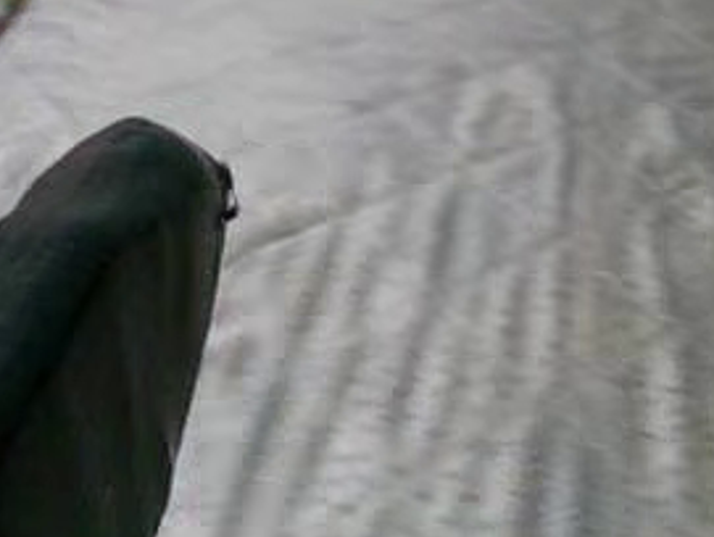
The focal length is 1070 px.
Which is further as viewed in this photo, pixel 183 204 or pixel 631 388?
pixel 631 388

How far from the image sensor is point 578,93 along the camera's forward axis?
2.646ft

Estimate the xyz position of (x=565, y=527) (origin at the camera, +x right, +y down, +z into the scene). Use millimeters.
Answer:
(99, 122, 521)

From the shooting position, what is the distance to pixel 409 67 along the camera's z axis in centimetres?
83.3

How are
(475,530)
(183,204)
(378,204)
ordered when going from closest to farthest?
(183,204), (475,530), (378,204)

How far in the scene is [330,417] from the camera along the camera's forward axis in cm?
57.4

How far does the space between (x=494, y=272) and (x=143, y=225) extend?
58.1 centimetres

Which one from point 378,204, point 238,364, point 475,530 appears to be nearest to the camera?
point 475,530

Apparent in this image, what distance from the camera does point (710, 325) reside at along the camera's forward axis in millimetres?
617

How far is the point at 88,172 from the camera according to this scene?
8.7cm

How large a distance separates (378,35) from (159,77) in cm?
17.7

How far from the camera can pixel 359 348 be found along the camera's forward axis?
24.03 inches

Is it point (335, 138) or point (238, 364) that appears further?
point (335, 138)

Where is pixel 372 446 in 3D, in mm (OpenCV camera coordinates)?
(9, 88, 560)

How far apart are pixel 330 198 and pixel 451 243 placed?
0.09 metres

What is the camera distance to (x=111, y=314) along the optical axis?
0.08 metres

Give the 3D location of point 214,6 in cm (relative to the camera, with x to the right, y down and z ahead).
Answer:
(-11.9, -22.1, 90.7)

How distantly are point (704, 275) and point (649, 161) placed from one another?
119 mm

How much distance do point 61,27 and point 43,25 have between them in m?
0.02

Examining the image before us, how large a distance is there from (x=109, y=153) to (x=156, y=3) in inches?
33.92

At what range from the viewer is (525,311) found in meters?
0.63

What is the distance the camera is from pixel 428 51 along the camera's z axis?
851mm
